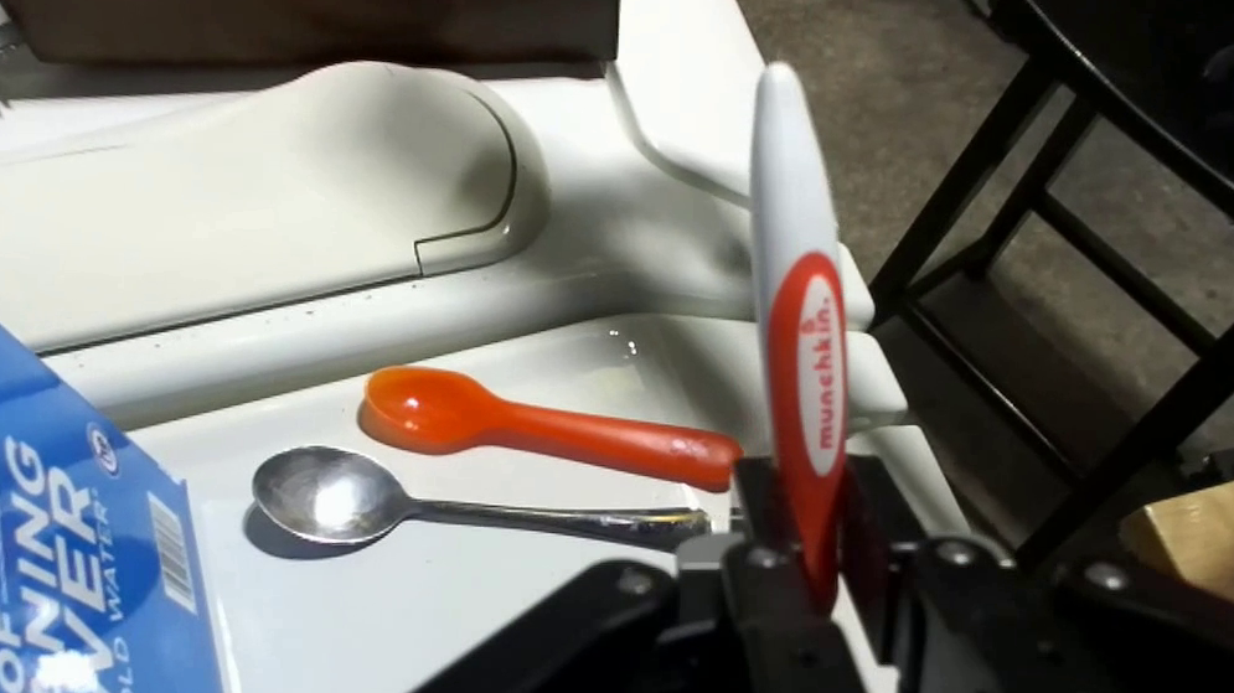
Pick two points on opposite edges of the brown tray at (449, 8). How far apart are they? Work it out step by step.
Real span ≈ 29.0 cm
Edges: (6, 9), (618, 9)
Apparent span = 618 - 6 = 612 px
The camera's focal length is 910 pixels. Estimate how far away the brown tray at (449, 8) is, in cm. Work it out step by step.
Depth = focal length · real span / apparent span = 910 · 29.0 / 612 = 43.1 cm
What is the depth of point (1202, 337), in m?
1.244
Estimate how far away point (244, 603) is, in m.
0.354
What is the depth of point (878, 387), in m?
0.483
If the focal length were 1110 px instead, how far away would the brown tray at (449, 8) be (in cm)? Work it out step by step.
Depth = focal length · real span / apparent span = 1110 · 29.0 / 612 = 52.6 cm
